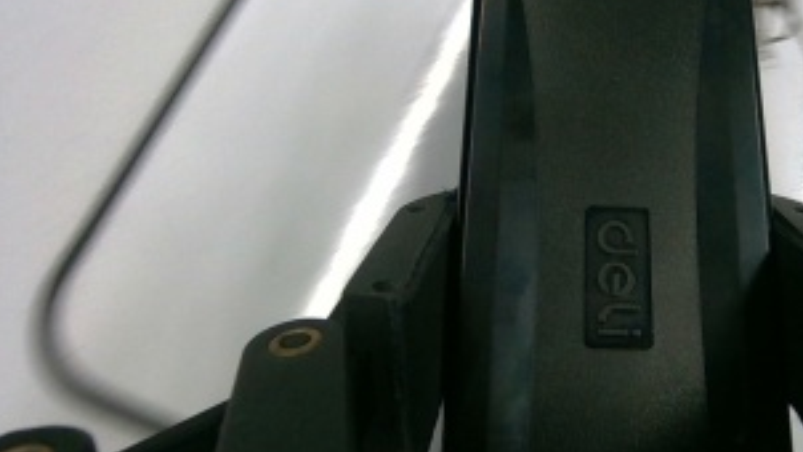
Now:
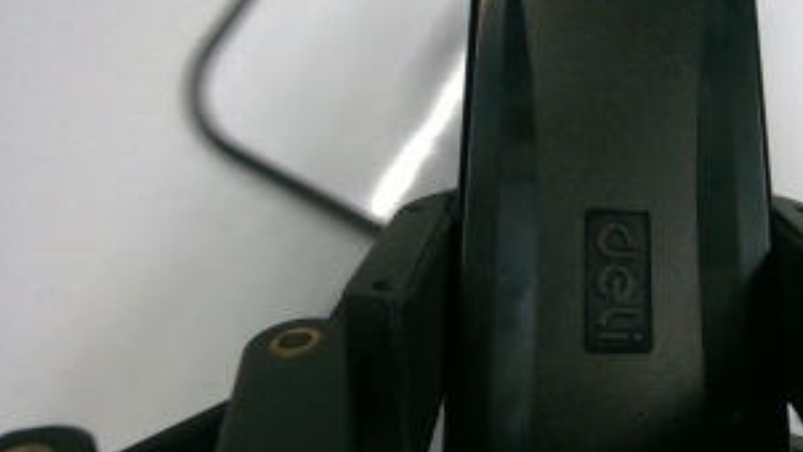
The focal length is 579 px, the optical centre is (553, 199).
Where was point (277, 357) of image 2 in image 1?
on the gripper
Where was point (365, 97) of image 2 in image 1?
[255, 308]
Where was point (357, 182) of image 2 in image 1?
hidden
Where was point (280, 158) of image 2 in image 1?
[162, 390]
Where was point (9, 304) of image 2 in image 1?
out of view
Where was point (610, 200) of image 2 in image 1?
moved
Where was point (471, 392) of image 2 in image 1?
on the gripper
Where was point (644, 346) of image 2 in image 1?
moved
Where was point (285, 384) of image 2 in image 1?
on the gripper
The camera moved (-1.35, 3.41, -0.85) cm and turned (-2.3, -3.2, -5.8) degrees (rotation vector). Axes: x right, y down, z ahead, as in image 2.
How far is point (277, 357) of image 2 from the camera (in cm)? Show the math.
In image 1: it moves with the camera, so can't triangulate
Depth by eye ≈ 6.0 cm
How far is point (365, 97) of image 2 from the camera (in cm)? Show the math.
In image 1: (255, 308)
Lens distortion: small
With the camera's turn undone = (255, 308) rotated by (2.3, 3.2, 5.8) degrees = (288, 254)
Shift in y = 254 − 97 = 157 px
Pixels from centre = 254 − 199 = 55 px
Depth = (focal length × move down − pixels from centre × move ahead) ÷ shift = (579 × 3.41 − 55 × (-0.85)) ÷ 157 = (1974.39 − (-46.75)) ÷ 157 = 2021.14 ÷ 157 = 12.9 cm
